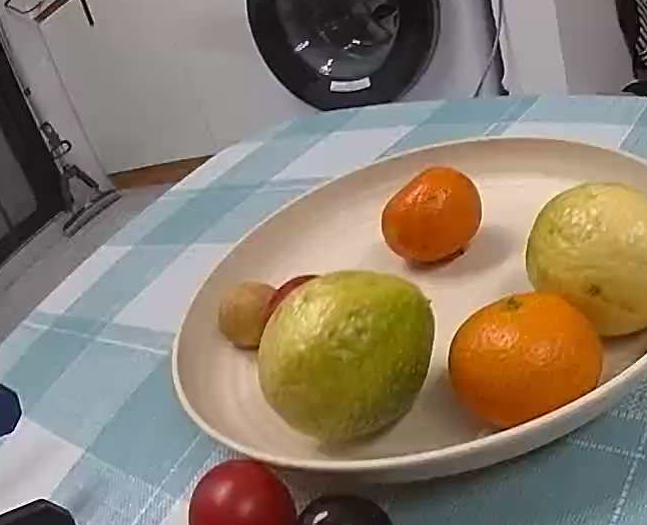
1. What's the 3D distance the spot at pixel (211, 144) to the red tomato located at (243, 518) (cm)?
191.2 centimetres
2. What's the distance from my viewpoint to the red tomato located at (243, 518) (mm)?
145 millimetres
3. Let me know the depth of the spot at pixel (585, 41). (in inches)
45.8 inches
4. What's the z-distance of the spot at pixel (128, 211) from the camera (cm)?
221.6 centimetres
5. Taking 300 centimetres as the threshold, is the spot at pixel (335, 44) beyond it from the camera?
no
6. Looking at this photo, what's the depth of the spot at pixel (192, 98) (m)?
1.885 metres
